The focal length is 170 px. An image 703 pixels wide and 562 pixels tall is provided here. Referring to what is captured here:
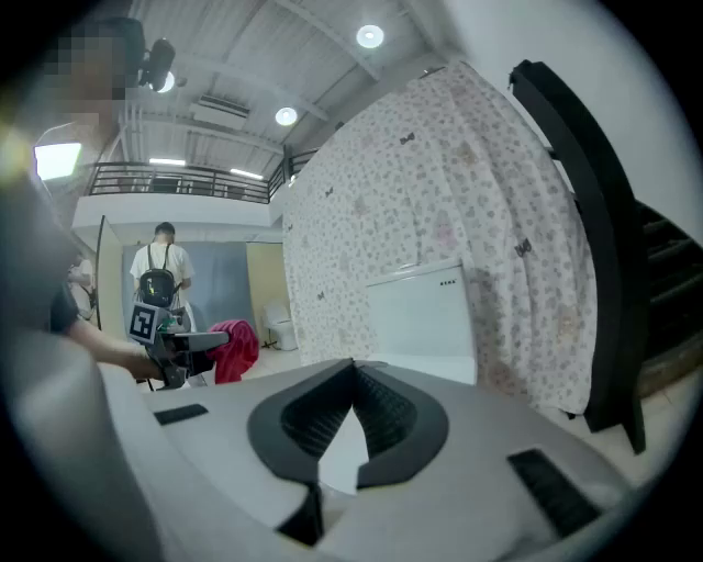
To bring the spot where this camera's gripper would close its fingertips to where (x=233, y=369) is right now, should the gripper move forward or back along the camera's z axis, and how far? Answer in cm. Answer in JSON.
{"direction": "forward", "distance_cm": 15.4}

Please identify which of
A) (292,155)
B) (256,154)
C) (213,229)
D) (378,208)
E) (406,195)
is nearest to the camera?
(406,195)

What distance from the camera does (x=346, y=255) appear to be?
100.4 cm

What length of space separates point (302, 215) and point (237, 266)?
171.8 cm

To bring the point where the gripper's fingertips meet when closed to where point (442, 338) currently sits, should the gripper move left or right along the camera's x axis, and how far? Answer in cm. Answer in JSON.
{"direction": "right", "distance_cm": 28.4}

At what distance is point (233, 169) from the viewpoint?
11.538 ft

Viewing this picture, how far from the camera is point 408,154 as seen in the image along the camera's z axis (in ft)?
2.294

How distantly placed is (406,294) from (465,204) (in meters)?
0.458

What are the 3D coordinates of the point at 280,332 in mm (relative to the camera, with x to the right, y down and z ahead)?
(-1025, 784, 2185)

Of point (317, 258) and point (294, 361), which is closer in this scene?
point (317, 258)

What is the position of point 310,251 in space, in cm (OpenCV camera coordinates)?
(-33.0, -19.5, 125.8)

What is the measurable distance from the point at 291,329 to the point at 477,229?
2361mm

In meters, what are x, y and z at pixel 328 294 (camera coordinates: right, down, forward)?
(-0.167, 0.124, 1.147)

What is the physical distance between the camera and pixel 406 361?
49.0 cm

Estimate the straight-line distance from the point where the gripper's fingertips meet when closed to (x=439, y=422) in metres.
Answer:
0.073

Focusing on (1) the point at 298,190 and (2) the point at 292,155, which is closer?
(1) the point at 298,190

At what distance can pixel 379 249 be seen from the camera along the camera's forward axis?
33.40 inches

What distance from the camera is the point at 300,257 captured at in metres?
1.360

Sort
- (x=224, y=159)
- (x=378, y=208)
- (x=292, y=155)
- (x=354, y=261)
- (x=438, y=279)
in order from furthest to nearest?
(x=224, y=159) → (x=292, y=155) → (x=354, y=261) → (x=378, y=208) → (x=438, y=279)

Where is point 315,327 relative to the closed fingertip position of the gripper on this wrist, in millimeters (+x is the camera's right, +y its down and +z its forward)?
(-290, 354, 1176)

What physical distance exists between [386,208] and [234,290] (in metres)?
2.452

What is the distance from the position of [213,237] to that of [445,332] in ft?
13.492

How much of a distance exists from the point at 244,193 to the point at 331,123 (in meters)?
3.061

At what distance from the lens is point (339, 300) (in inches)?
42.41

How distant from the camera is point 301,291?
1.382 m

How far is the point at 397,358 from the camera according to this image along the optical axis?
1.726 ft

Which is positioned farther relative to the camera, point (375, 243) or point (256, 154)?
point (256, 154)
